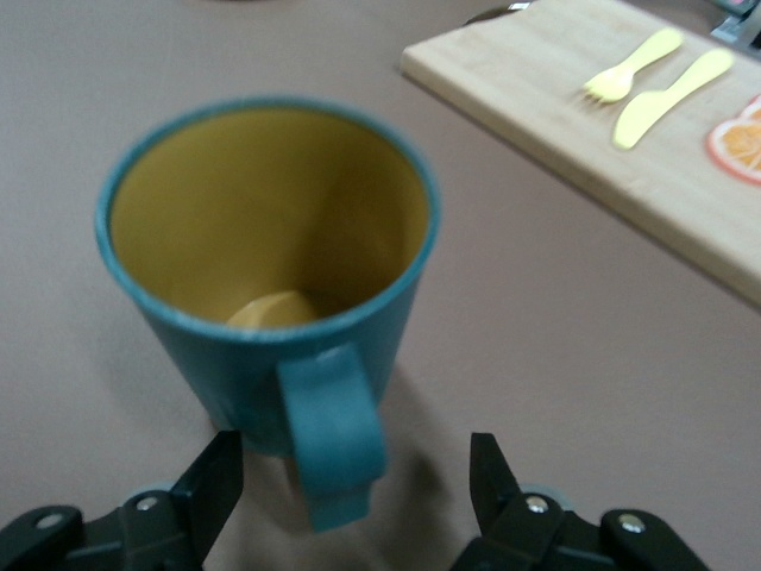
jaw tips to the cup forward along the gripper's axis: 0.010 m
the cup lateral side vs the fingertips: left
